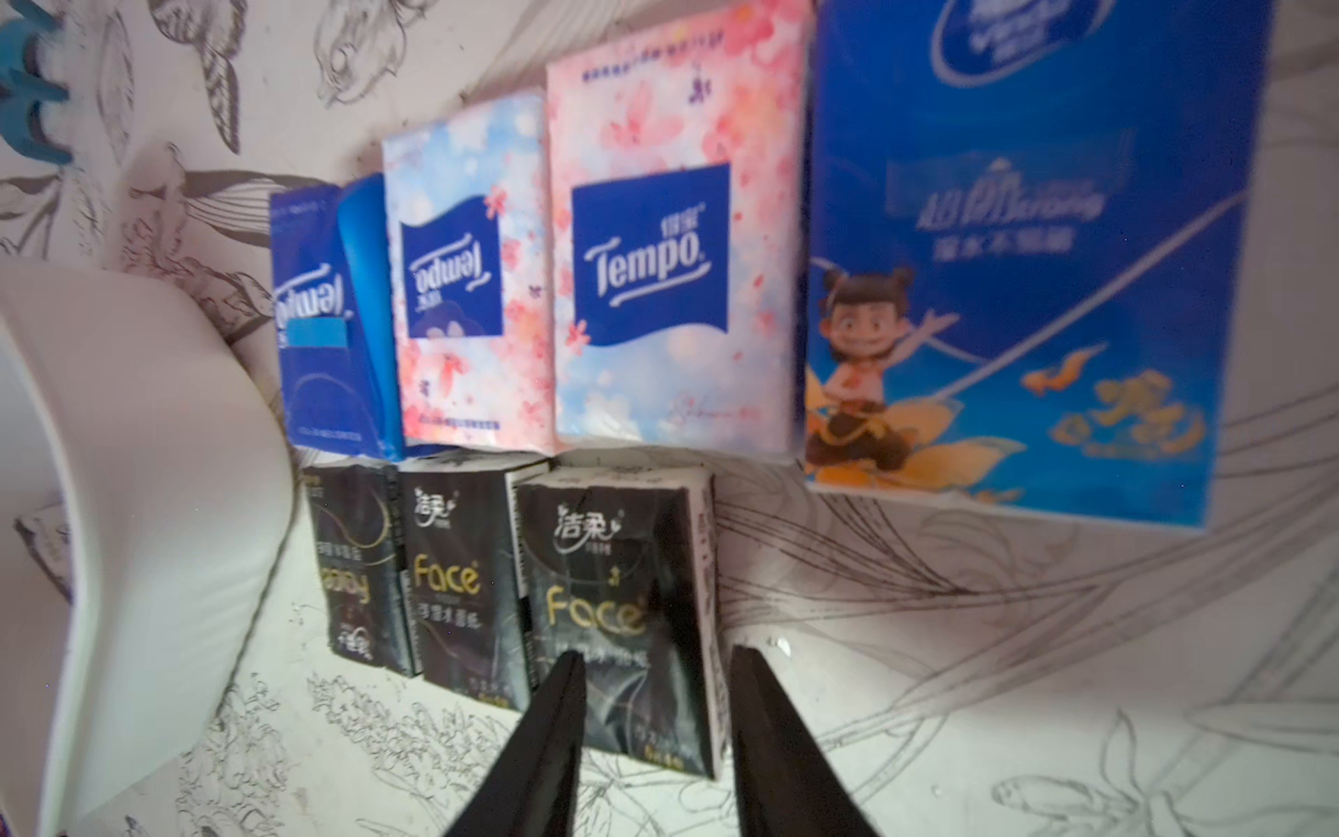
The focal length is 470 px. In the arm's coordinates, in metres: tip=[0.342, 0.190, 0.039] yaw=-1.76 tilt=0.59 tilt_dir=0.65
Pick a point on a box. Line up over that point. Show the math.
Box: at (616, 530)
Where the gripper would land: (676, 658)
Error right in the picture ≈ -0.016 m
Error up in the picture ≈ 0.024 m
Picture right, in the arm's axes = (cos(yaw), sin(yaw)) = (cos(-1.76), sin(-1.76)) = (-0.188, -0.982)
Picture up, in the arm's axes = (-sin(yaw), cos(yaw)) = (0.982, -0.188)
Move = error right × picture right + error up × picture up = -0.016 × (-0.188, -0.982) + 0.024 × (0.982, -0.188) = (0.027, 0.011) m
Goal = tip + move = (0.342, 0.190) + (0.027, 0.011) = (0.369, 0.201) m
Length of the move = √(0.027² + 0.011²) = 0.029 m
Lined up before the move (within 0.02 m)? 0.029 ≥ 0.02, so no
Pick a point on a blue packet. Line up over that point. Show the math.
Blue packet: at (1034, 137)
Where the gripper would land: (676, 658)
Error right in the picture ≈ 0.055 m
Error up in the picture ≈ 0.087 m
Picture right, in the arm's axes = (cos(yaw), sin(yaw)) = (cos(-1.76), sin(-1.76)) = (-0.188, -0.982)
Picture up, in the arm's axes = (-sin(yaw), cos(yaw)) = (0.982, -0.188)
Move = error right × picture right + error up × picture up = 0.055 × (-0.188, -0.982) + 0.087 × (0.982, -0.188) = (0.075, -0.070) m
Goal = tip + move = (0.342, 0.190) + (0.075, -0.070) = (0.417, 0.120) m
Length of the move = √(0.075² + (-0.070)²) = 0.103 m
Lined up before the move (within 0.02 m)? 0.103 ≥ 0.02, so no
